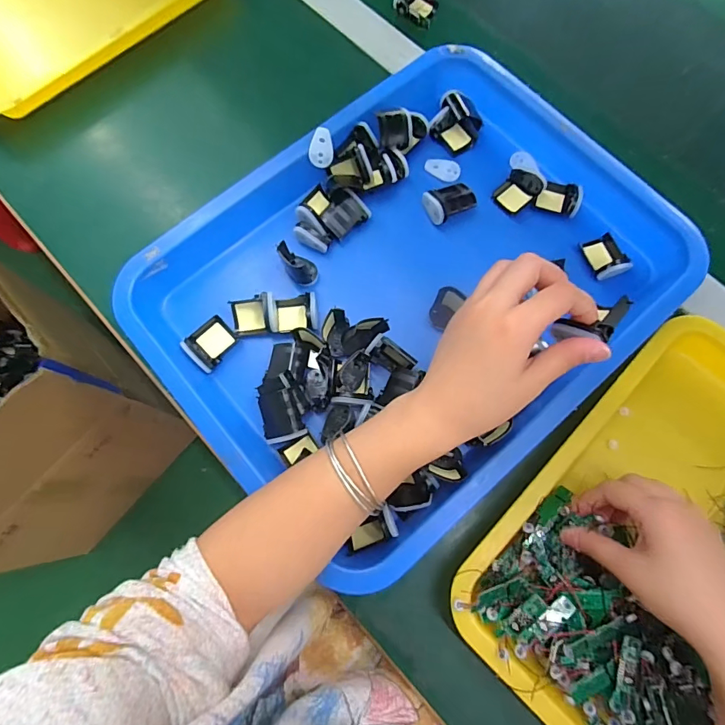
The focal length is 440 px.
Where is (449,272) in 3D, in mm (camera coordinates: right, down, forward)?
(82, -86, 414)

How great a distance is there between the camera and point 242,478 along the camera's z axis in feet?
1.115

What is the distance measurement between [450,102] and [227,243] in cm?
26.5

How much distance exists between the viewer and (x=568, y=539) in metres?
0.328

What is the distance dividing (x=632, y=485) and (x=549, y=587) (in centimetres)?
9.7

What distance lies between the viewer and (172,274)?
1.314 ft

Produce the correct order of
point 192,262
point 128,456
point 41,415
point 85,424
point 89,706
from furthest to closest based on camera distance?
point 128,456
point 85,424
point 41,415
point 192,262
point 89,706

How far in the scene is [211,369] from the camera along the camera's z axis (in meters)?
0.388

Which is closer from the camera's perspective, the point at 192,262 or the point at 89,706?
the point at 89,706

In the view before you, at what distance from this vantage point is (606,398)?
0.361 meters

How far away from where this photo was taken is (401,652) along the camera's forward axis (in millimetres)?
339

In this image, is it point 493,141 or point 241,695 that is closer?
point 241,695

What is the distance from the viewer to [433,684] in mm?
332

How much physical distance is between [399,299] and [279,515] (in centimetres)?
22.2

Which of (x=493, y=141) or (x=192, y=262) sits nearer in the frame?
(x=192, y=262)

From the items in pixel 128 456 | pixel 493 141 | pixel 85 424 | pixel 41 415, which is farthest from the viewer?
pixel 128 456

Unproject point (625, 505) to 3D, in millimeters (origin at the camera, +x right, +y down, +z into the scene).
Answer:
(180, 98, 299)

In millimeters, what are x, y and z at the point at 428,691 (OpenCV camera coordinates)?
(51, 249, 333)

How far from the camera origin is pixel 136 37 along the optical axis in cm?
48.5

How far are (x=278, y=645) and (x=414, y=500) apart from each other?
0.450 feet

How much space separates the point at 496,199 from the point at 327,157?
17.0 cm

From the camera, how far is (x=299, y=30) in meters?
0.514

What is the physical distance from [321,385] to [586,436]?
0.222 metres
